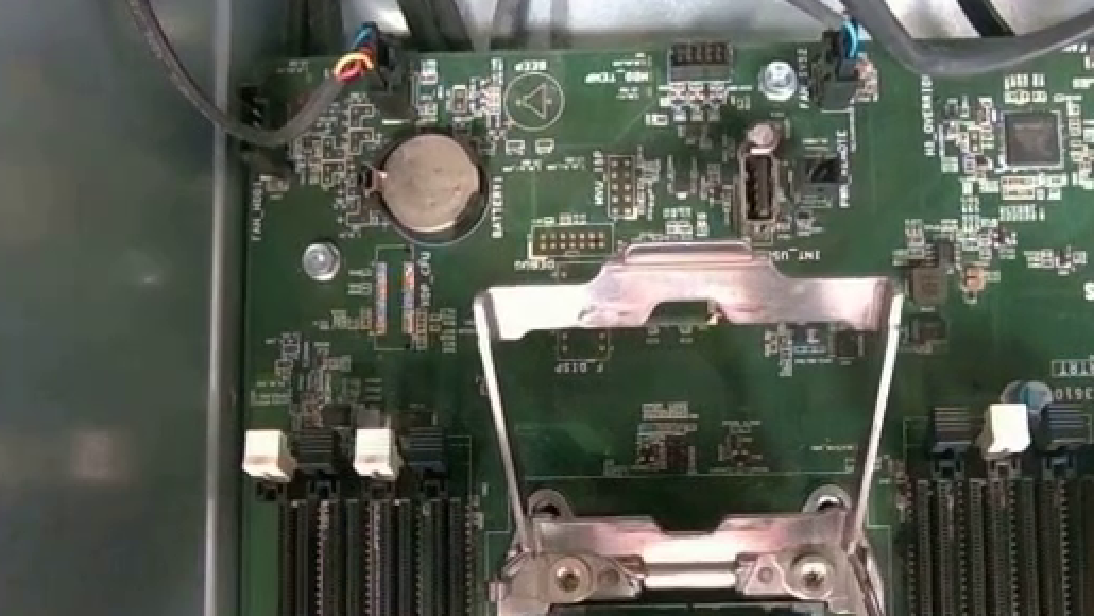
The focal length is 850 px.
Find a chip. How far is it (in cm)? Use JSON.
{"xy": [1031, 132], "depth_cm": 17.1}
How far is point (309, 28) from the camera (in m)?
0.190
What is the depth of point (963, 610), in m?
0.163
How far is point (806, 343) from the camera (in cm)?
16.9
